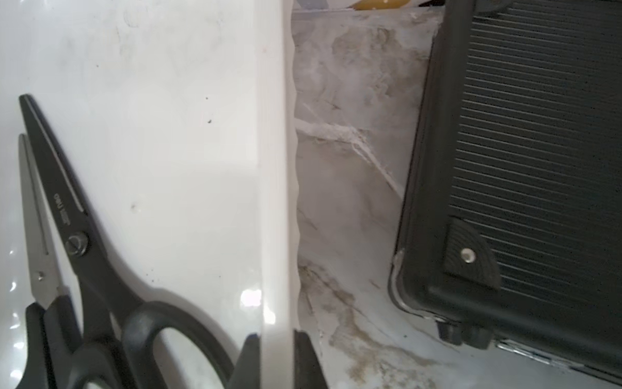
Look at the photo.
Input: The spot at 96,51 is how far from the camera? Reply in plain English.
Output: Roughly 125 millimeters.
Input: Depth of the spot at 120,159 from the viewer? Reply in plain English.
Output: 124 millimeters, roughly.
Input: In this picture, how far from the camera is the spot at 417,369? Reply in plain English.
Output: The spot at 417,369 sits about 218 millimeters away.
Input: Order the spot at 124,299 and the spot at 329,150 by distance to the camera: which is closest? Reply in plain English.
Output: The spot at 124,299, by the look of it.
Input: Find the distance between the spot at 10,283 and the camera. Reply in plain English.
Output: About 140 millimeters from the camera.
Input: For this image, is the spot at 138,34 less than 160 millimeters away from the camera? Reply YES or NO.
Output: YES
